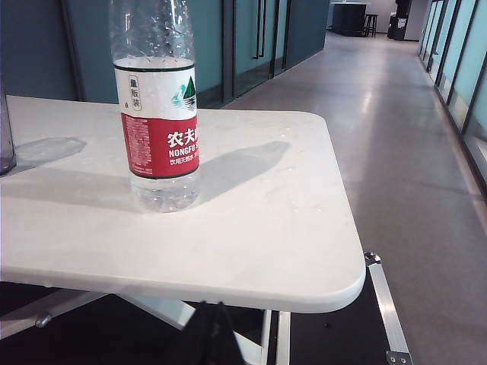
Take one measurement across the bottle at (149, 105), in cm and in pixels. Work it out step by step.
Actual size ≈ 6.0 cm
Endpoints: (120, 107), (195, 102)
Size in pixels = sqrt((195 - 120)^2 + (107 - 102)^2) = 75 px
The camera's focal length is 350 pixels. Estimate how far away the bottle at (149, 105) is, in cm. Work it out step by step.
Distance = focal length * actual size / size in pixels = 350 * 6.0 / 75 = 28.0 cm
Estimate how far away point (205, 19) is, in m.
3.141
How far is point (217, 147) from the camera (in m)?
0.468
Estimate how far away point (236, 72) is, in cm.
392.6
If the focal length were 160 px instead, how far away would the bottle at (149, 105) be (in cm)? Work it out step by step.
Distance = focal length * actual size / size in pixels = 160 * 6.0 / 75 = 12.8 cm
